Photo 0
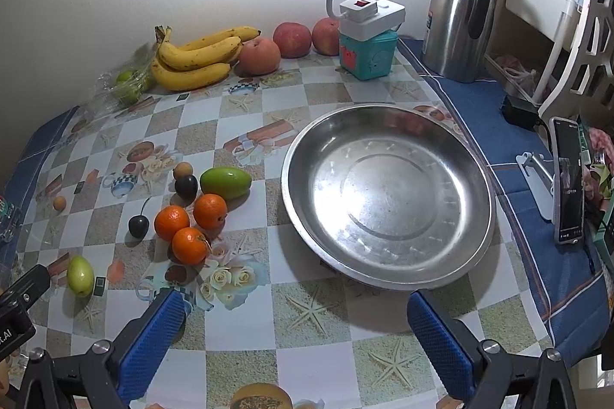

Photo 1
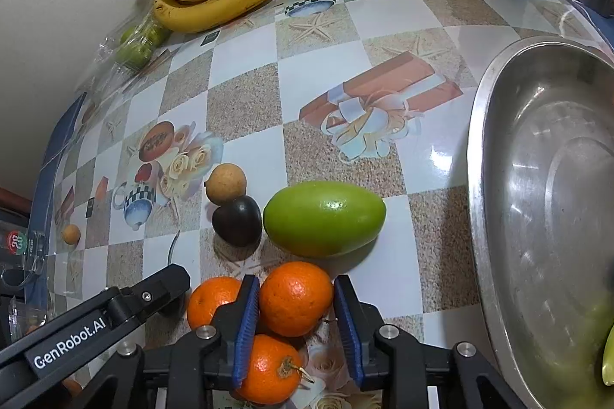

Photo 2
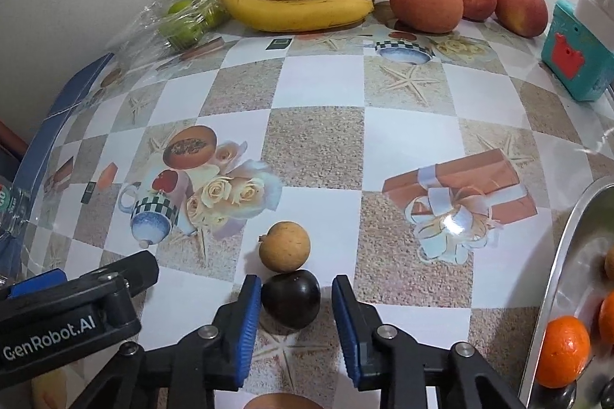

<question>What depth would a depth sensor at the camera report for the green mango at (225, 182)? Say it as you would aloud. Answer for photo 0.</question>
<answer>twenty-seven centimetres</answer>
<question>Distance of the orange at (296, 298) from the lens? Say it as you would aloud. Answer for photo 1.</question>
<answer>eleven centimetres</answer>
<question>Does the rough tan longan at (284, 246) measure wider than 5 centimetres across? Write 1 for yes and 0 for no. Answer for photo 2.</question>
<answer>0</answer>
